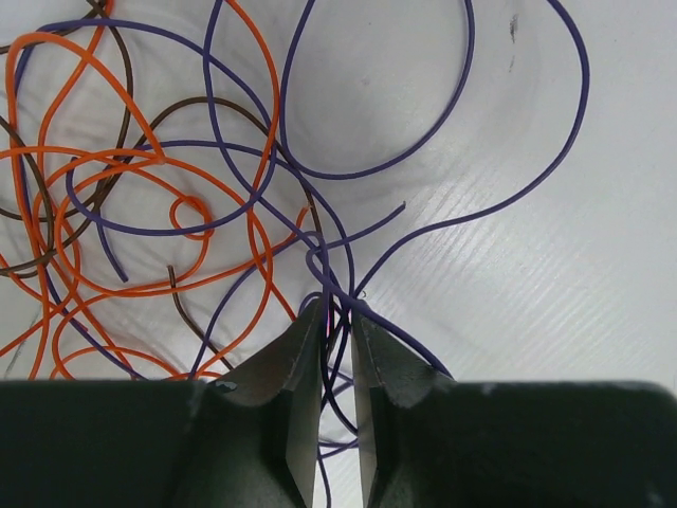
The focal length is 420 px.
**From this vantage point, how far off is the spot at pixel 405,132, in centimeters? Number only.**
14.4

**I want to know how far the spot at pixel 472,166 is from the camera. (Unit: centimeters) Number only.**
14.9

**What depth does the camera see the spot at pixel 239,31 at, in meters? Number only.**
0.131

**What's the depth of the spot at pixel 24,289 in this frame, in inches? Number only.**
6.3

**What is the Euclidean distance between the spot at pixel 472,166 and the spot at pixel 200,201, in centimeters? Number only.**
9.9

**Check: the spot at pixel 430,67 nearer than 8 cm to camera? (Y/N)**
N

